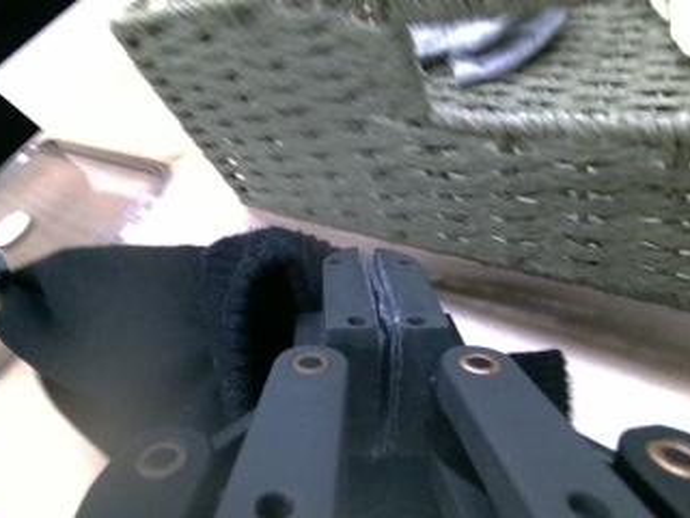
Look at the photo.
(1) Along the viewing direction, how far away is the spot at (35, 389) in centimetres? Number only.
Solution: 25.5
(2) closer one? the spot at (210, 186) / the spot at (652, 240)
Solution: spot at (652, 240)
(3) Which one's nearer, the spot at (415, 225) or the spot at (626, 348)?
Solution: spot at (626, 348)
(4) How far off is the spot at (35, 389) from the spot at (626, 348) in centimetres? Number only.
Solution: 28.7
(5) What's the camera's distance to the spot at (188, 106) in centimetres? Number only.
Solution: 22.0
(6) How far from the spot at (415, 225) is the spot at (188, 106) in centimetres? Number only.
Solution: 12.2
